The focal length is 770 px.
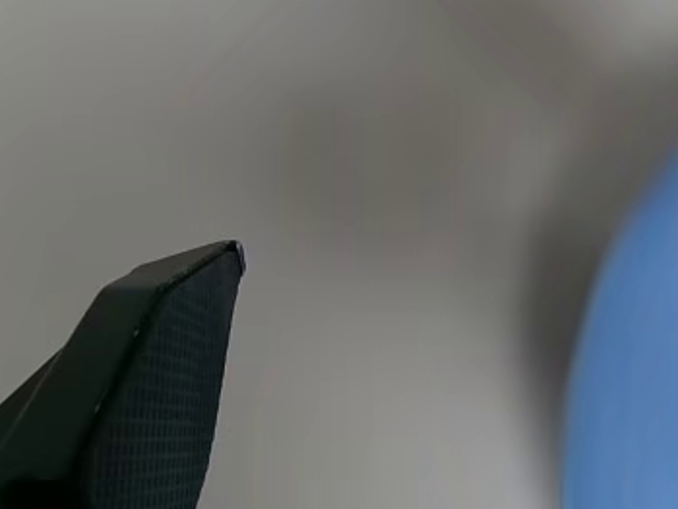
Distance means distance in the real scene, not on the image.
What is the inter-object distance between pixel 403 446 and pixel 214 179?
73 millimetres

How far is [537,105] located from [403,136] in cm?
3.2

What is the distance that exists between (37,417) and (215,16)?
5.23 inches

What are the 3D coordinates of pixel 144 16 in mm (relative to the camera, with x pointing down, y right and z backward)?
(-56, -46, -181)

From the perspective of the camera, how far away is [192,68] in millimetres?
179

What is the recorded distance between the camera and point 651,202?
16.5 cm

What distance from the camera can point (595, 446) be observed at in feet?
0.530

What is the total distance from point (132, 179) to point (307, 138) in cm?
4.0

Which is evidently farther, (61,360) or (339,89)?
(339,89)

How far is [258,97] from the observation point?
17.8cm

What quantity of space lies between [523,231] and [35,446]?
0.413ft

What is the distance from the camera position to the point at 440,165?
0.569 ft

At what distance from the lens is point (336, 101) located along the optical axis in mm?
176

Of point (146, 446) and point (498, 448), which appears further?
point (498, 448)

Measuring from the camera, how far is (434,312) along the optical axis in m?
0.170

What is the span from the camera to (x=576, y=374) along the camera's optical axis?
0.540ft

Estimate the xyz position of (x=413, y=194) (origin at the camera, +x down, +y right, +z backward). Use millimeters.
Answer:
(-14, 17, -173)

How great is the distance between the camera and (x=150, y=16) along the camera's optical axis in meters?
0.181

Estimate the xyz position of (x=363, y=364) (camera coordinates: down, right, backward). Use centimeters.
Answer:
(2.4, 0.6, -17.0)

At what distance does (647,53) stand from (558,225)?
1.84 inches

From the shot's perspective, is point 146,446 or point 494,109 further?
point 494,109
